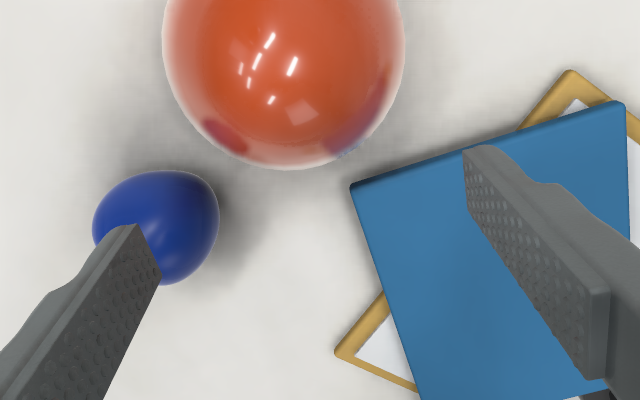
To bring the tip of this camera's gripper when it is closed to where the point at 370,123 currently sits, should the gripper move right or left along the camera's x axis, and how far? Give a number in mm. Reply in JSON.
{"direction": "right", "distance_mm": 25}

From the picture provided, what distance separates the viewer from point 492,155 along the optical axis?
127mm

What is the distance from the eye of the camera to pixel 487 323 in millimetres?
273

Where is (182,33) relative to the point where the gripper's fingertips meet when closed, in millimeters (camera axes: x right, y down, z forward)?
(-42, -63, 9)

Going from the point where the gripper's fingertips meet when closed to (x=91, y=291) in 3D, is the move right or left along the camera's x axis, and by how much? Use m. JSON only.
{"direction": "left", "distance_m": 0.053}

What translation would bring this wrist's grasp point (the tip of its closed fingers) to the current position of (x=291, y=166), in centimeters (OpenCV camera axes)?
(-0.7, -2.0, 4.2)

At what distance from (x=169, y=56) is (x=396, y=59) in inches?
3.37

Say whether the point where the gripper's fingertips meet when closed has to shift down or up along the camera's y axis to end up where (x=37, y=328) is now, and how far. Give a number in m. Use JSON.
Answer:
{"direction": "down", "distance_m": 0.024}

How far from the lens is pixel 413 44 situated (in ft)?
0.723

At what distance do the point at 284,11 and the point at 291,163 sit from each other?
0.060 m

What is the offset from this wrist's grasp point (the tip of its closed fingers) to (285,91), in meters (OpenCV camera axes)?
(-0.006, -0.040, -0.004)

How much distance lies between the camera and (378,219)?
0.239 m

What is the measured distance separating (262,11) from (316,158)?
6.0 centimetres

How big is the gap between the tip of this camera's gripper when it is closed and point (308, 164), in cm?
4.7

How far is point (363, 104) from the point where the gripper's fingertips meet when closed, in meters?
0.049

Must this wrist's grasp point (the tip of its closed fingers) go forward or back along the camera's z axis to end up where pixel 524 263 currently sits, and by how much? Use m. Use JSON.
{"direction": "back", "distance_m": 0.042}

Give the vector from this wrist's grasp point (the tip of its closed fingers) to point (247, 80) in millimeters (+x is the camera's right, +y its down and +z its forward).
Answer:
(-18, -43, -4)

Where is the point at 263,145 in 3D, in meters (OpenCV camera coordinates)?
(-0.021, -0.020, 0.164)

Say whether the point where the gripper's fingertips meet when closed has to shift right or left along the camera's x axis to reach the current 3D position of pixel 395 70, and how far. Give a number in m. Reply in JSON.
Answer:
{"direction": "right", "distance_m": 0.035}

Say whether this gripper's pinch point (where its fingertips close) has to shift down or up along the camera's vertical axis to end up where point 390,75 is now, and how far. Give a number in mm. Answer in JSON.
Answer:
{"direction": "up", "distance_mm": 53}
